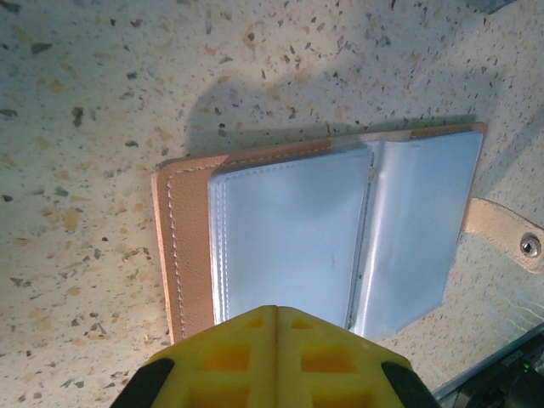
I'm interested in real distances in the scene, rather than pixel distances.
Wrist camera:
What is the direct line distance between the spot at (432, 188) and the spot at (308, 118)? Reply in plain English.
Straight-line distance, the spot at (432, 188) to the spot at (308, 118): 7 cm.

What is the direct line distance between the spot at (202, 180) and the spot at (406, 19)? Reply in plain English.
Straight-line distance, the spot at (202, 180) to the spot at (406, 19): 9 cm.

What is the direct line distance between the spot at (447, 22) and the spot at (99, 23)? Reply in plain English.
Straight-line distance, the spot at (447, 22) to the spot at (99, 23): 13 cm.

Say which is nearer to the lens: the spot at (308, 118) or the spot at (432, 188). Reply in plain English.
The nearer to the camera, of the spot at (308, 118) and the spot at (432, 188), is the spot at (308, 118).

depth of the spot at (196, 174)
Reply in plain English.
The distance between the lens and the spot at (196, 174) is 9 cm.

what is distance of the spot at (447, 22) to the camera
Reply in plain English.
The distance between the lens and the spot at (447, 22) is 13 cm.

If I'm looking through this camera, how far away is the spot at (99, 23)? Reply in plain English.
Along the camera's viewing axis, the spot at (99, 23) is 7 cm out.

